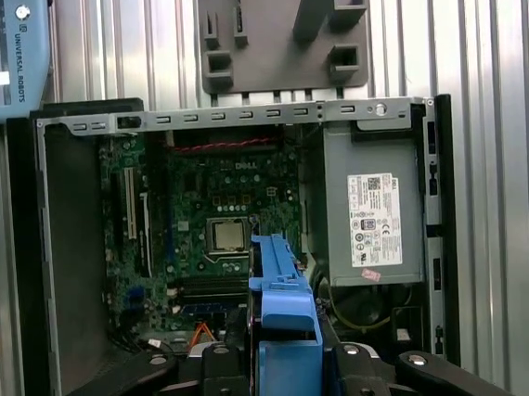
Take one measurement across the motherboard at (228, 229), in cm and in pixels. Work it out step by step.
Real span ≈ 24.3 cm
Opposite edges: (104, 235), (300, 227)
Span in pixels = √((300 − 104)² + (235 − 227)²) = 196 px
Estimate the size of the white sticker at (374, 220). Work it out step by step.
Real span ≈ 7.7 cm
Opposite edges: (372, 175), (377, 265)
Span in pixels = √((377 − 372)² + (265 − 175)²) = 90 px
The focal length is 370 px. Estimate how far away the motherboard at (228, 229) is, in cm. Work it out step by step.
Depth = focal length × real span / span in pixels = 370 × 24.3 / 196 = 45.9 cm
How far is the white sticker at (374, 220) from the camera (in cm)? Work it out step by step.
Depth = focal length × real span / span in pixels = 370 × 7.7 / 90 = 31.7 cm
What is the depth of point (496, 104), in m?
0.460
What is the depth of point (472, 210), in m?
0.463
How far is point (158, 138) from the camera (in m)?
0.428
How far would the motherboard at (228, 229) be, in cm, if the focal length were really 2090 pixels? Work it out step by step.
Depth = focal length × real span / span in pixels = 2090 × 24.3 / 196 = 259.1 cm
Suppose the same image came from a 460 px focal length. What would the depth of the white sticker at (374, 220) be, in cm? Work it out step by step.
Depth = focal length × real span / span in pixels = 460 × 7.7 / 90 = 39.4 cm
